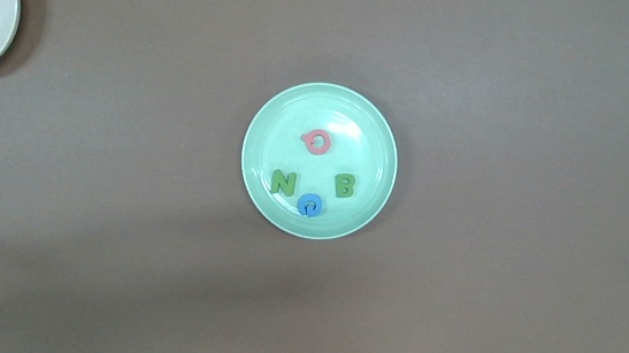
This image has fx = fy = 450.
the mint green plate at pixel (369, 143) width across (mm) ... 198
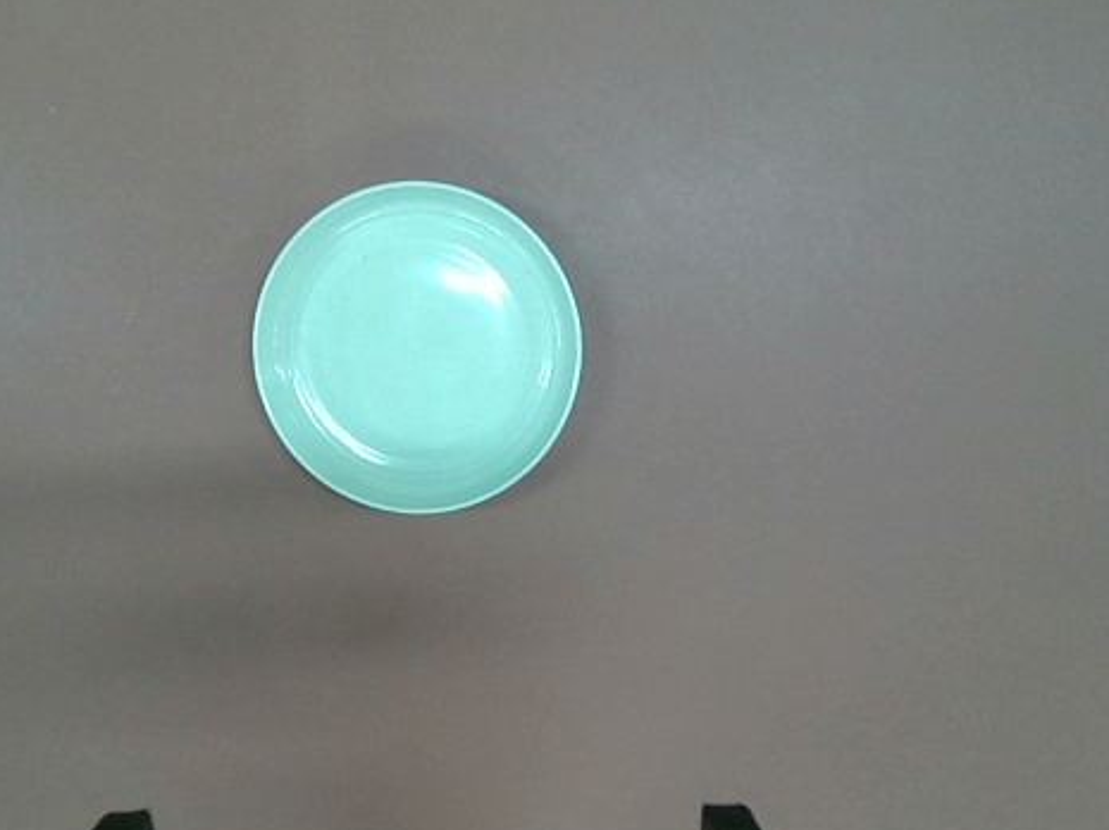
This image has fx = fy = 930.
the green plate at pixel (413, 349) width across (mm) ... 199
